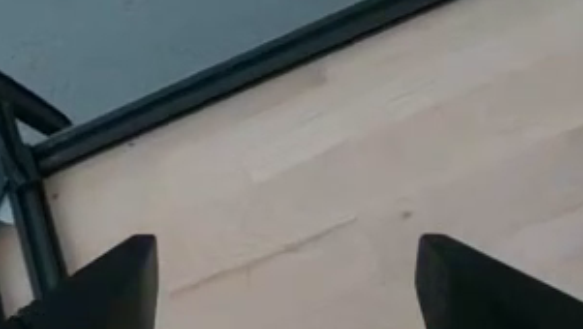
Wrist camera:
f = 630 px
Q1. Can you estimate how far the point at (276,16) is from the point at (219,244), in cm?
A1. 102.9

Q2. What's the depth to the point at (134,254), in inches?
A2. 3.7

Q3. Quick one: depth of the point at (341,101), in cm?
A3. 43.7

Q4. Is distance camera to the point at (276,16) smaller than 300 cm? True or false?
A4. True

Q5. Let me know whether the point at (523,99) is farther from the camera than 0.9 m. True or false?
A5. False

